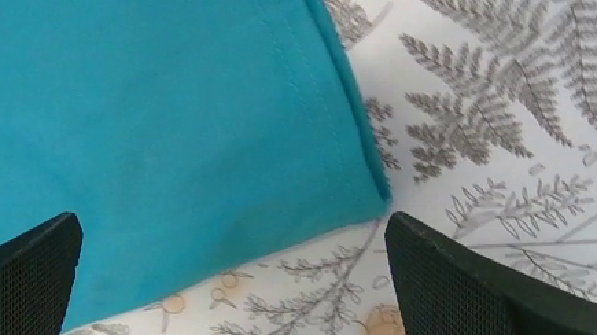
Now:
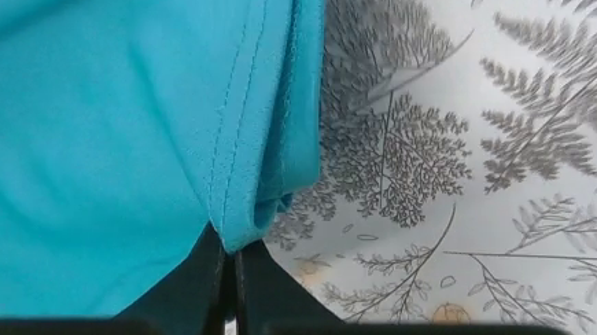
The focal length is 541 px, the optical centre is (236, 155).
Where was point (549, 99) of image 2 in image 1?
[477, 76]
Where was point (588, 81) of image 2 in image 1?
[515, 54]
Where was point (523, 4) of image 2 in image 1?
out of view
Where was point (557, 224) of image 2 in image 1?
[491, 211]
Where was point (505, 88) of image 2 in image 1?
[431, 66]
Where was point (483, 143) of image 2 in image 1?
[409, 128]
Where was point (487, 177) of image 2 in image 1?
[416, 166]
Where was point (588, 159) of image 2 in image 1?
[519, 140]
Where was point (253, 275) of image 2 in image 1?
on the gripper
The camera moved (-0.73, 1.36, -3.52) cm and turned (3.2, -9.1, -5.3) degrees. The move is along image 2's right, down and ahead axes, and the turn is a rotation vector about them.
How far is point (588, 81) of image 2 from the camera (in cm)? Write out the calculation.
Same point in image 1: (515, 54)
Lens distortion: small
Without the rotation = (515, 54) rotated by (-3.2, 9.1, 5.3) degrees = (639, 109)
Disparity in x = 639 - 588 = 51 px
Pixels from centre = 639 - 236 = 403 px
Depth = (focal length * move right - pixels from centre * move ahead) / disparity = (541 * (-0.73) - 403 * (-3.52)) / 51 = (-394.93 - (-1418.56)) / 51 = 1023.63 / 51 = 20.1 cm
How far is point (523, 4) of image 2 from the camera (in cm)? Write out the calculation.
Same point in image 1: out of view, so can't triangulate
Estimated depth ≈ 20.7 cm
